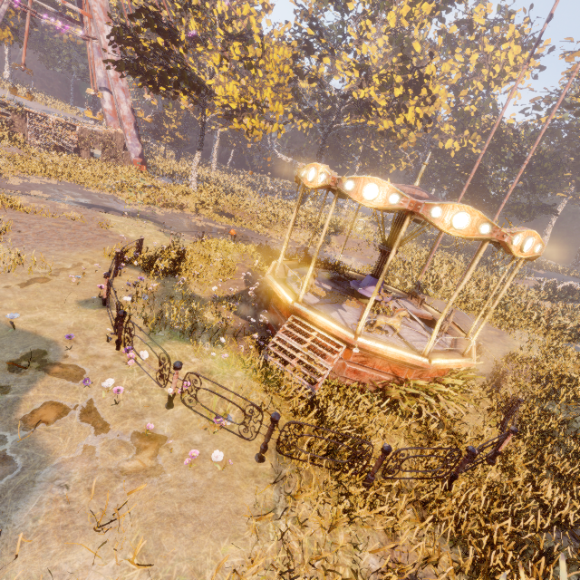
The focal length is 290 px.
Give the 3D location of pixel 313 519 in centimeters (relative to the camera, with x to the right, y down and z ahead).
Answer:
(36, 354, 447)

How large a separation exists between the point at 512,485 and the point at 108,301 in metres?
10.9

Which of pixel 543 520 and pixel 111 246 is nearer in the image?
pixel 543 520

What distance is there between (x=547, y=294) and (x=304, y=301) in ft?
94.4

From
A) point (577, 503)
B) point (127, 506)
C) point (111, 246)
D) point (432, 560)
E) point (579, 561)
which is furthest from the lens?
point (111, 246)

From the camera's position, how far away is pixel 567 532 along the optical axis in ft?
18.1

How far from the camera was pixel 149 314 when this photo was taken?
8234 millimetres

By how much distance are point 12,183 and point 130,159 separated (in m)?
18.3

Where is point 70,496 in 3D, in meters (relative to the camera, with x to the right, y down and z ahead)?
(-2.90, 2.72, 3.83)

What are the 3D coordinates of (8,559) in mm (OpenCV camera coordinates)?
(-3057, 2929, 3150)

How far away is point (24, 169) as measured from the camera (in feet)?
66.5

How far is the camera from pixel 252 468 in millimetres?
4945

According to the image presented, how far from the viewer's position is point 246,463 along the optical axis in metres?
5.00

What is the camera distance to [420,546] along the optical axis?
4.70 meters

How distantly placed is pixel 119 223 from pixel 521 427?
60.1 feet

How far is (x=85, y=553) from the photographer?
3381mm

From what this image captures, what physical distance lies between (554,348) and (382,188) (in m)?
11.6

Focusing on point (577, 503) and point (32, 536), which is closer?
point (32, 536)

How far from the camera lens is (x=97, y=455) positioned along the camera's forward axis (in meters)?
4.41

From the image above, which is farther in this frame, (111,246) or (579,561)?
(111,246)

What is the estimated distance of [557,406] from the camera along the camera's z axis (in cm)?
961

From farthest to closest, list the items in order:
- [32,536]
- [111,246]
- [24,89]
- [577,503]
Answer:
[24,89], [111,246], [577,503], [32,536]

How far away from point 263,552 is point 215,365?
427 centimetres
